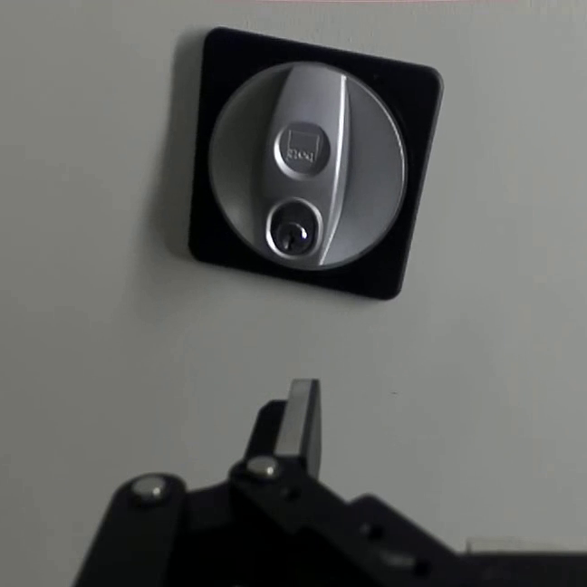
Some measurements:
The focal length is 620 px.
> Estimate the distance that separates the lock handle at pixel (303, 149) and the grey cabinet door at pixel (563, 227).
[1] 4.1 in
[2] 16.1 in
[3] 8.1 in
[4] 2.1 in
1
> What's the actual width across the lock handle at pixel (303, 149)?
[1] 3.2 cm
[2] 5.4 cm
1
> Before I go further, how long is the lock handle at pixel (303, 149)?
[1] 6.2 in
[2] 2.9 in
2
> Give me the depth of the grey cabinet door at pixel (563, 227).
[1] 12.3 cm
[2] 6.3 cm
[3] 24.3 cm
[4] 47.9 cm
3
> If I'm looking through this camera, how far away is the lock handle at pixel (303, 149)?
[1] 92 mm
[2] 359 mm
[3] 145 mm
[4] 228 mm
4
